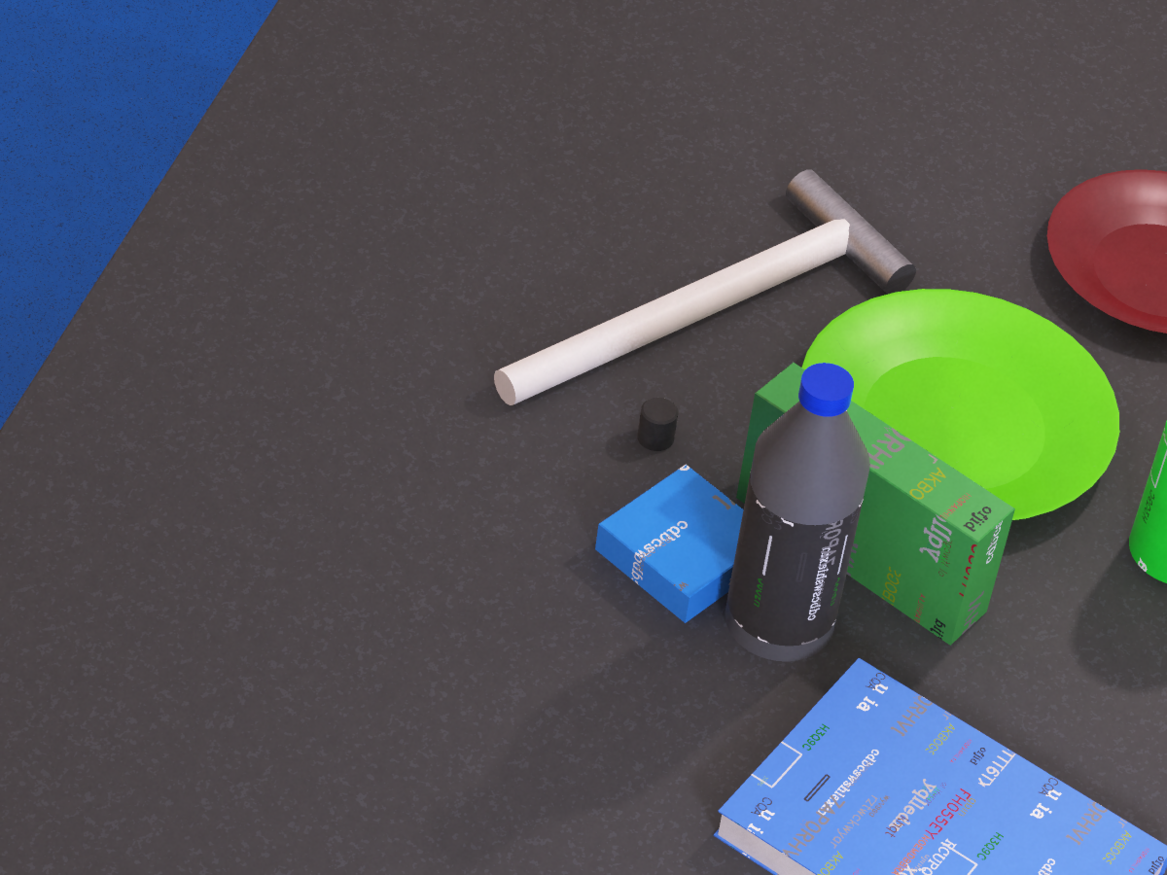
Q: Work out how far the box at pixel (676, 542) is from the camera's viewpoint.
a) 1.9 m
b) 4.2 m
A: a
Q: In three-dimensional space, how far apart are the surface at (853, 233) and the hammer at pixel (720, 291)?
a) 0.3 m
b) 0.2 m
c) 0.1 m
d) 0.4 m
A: c
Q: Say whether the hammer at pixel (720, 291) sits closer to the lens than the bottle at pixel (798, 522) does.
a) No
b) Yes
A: a
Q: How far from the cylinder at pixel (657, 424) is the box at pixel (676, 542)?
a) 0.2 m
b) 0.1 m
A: b
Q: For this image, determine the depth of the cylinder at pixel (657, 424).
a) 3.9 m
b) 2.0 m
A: b
